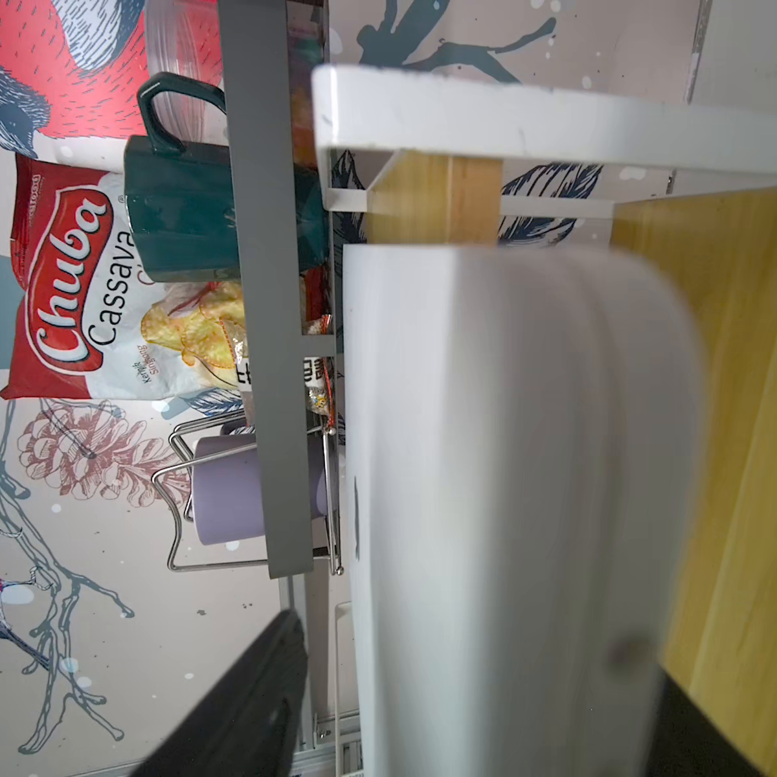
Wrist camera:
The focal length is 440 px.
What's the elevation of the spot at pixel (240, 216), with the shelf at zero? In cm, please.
24.1
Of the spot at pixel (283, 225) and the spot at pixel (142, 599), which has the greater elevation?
spot at pixel (142, 599)
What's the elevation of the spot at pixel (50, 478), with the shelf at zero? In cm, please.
47.6
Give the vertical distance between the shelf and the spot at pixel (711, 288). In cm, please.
0.0
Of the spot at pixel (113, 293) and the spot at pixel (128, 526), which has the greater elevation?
spot at pixel (128, 526)
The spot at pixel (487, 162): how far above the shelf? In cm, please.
16.4
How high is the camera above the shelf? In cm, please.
19.8
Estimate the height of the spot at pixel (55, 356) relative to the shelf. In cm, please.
39.0
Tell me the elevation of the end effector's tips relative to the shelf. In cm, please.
17.4
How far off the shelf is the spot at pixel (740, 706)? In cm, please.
0.0
